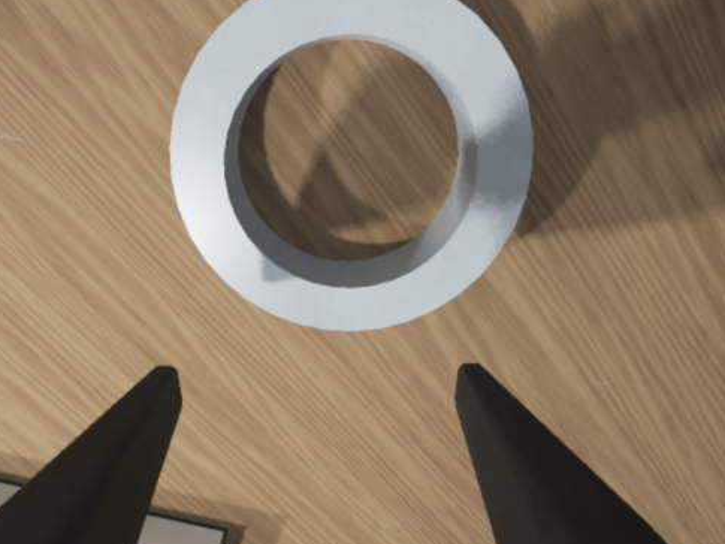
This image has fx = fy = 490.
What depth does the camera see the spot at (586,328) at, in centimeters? Close to 19.9 cm.
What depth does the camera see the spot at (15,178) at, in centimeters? Close to 16.2 cm.
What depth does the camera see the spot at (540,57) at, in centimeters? Close to 15.9 cm.
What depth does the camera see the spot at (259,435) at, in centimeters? Close to 21.1 cm.
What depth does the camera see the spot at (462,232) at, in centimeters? Close to 15.5 cm.
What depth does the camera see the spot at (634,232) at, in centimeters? Close to 18.4 cm.
